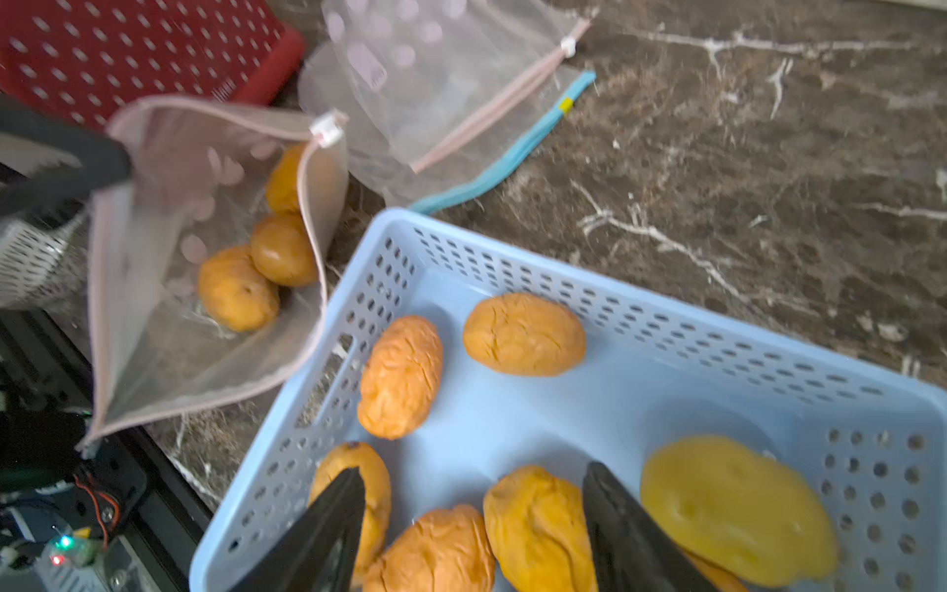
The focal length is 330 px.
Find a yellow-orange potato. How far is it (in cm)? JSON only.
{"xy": [238, 294], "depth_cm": 28.5}
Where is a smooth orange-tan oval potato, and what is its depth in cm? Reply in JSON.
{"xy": [406, 362], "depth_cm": 24.0}
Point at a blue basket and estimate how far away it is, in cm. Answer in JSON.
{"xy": [678, 373], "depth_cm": 25.1}
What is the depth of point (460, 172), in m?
0.337
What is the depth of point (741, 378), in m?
0.222
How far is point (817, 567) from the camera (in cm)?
16.8
